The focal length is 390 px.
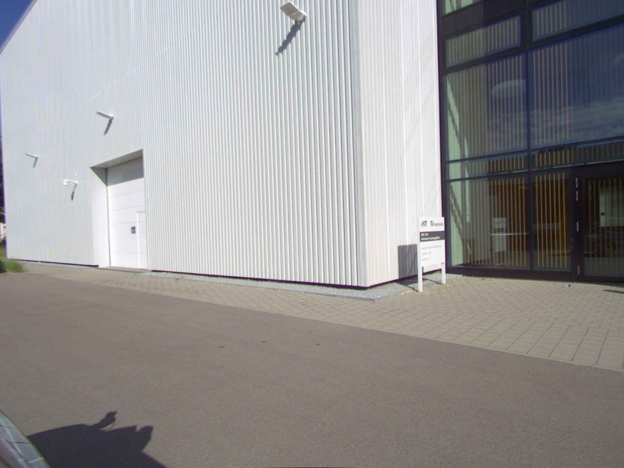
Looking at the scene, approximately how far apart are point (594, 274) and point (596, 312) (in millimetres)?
3580

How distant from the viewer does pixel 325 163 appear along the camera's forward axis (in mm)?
8388

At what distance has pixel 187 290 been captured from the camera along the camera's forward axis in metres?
9.59

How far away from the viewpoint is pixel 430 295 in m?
7.54

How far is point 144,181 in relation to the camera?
543 inches

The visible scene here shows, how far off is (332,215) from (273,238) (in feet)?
6.15

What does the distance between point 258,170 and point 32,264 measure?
20.0m

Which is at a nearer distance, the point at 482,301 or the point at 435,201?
the point at 482,301

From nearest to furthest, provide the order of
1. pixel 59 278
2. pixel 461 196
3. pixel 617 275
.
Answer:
pixel 617 275 < pixel 461 196 < pixel 59 278

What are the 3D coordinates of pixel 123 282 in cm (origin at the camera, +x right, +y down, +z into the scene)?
(-571, 144, 1182)

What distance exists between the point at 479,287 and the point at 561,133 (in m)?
4.00

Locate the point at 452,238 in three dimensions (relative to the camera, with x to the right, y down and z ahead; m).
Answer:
(3.81, 0.11, 10.49)

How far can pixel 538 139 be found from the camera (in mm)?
9092

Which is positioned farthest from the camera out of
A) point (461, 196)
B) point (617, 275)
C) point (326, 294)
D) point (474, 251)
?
point (474, 251)

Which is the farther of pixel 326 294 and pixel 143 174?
pixel 143 174

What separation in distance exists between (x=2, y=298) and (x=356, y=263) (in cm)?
915

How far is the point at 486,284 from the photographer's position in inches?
340

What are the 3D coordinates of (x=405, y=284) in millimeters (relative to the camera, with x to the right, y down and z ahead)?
(2086, 1103, 8704)

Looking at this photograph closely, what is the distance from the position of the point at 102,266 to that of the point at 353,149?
14.4m

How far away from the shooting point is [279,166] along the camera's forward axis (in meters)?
9.29

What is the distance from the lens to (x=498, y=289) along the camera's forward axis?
311 inches

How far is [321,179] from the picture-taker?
8.51m

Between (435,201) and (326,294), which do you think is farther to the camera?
(435,201)
